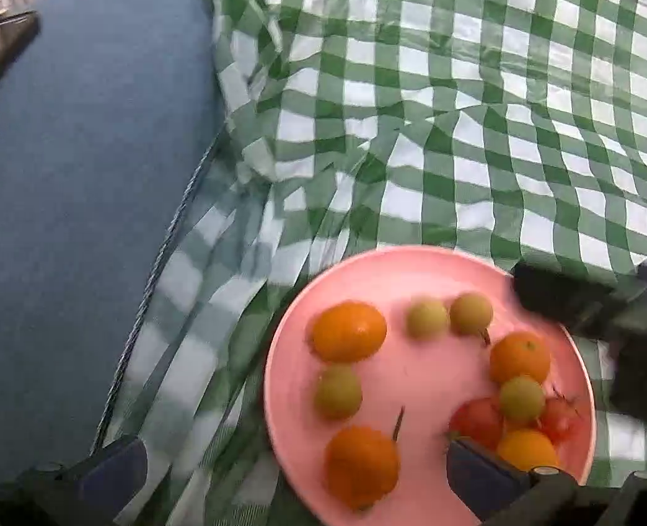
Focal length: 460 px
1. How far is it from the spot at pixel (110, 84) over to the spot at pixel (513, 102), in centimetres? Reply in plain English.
Taking depth into account, the spot at pixel (110, 84) and the spot at pixel (513, 102) are 41 centimetres apart.
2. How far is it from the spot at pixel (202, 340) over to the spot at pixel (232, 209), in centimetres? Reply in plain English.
Taking depth into account, the spot at pixel (202, 340) and the spot at pixel (232, 209) are 12 centimetres apart.
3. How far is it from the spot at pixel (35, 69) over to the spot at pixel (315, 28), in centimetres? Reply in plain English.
Taking depth into account, the spot at pixel (35, 69) and the spot at pixel (315, 28) are 32 centimetres apart.
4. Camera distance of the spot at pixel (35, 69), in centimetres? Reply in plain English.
The spot at pixel (35, 69) sits 19 centimetres from the camera.
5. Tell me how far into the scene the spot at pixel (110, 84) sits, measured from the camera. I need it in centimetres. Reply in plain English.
The z-distance from the camera to the spot at pixel (110, 84) is 22 centimetres.
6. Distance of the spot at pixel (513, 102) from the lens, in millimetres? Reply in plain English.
From the lens, the spot at pixel (513, 102) is about 463 millimetres away.
